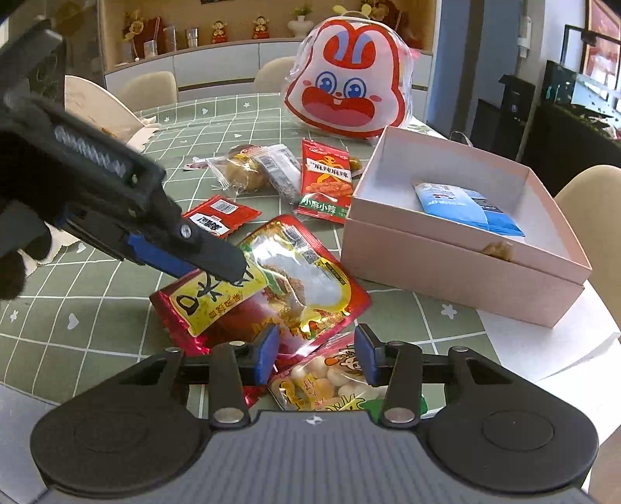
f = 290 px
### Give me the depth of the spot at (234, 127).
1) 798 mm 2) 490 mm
2) 490 mm

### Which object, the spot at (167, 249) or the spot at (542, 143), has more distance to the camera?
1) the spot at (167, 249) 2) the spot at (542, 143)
2) the spot at (542, 143)

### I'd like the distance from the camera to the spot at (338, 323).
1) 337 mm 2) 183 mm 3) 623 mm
2) 183 mm

